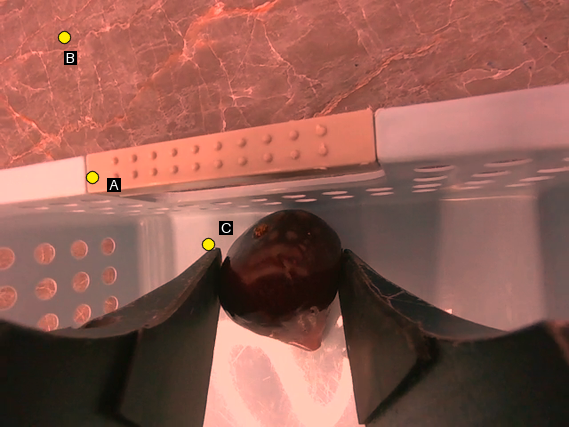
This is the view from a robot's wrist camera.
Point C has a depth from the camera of 17.7 centimetres.
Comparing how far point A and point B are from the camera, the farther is point B.
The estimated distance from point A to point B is 17.4 centimetres.
